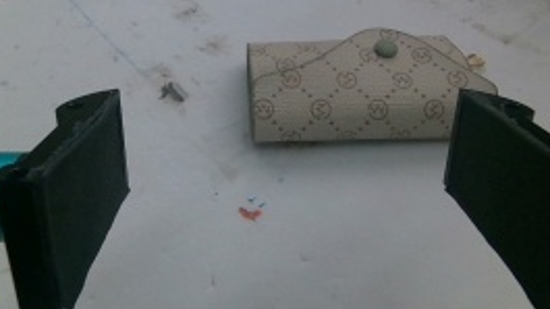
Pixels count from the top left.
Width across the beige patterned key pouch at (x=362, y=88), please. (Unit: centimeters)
The beige patterned key pouch at (x=362, y=88): about 5.3 centimeters.

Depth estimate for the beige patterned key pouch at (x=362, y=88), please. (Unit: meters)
0.195 meters from the camera.

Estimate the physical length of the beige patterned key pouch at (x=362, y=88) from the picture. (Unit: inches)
I make the beige patterned key pouch at (x=362, y=88) about 4.2 inches.

